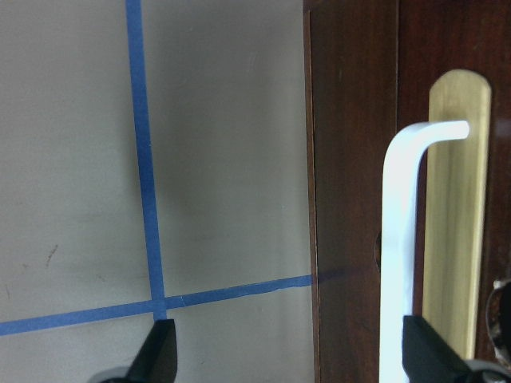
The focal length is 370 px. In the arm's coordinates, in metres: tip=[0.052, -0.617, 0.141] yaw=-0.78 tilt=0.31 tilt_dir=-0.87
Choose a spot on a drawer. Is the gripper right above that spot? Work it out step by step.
Drawer: pixel (352, 199)
Going straight down, the gripper lands at: (219, 241)
Offset right in the image ≈ 0.079 m
Offset up in the image ≈ 0.039 m
Image right, in the arm's axes = (cos(yaw), sin(yaw)) = (cos(-0.78), sin(-0.78)) = (0.711, -0.703)
Image up, in the arm's axes = (-sin(yaw), cos(yaw)) = (0.703, 0.711)
Move = offset right * image right + offset up * image up = 0.079 * (0.711, -0.703) + 0.039 * (0.703, 0.711) = (0.084, -0.028) m
Target = tip + move = (0.052, -0.617) + (0.084, -0.028) = (0.136, -0.645) m
Distance to move = sqrt(0.084^2 + (-0.028)^2) = 0.089 m
Lined up (within 0.02 m)? 0.089 >= 0.02, so no
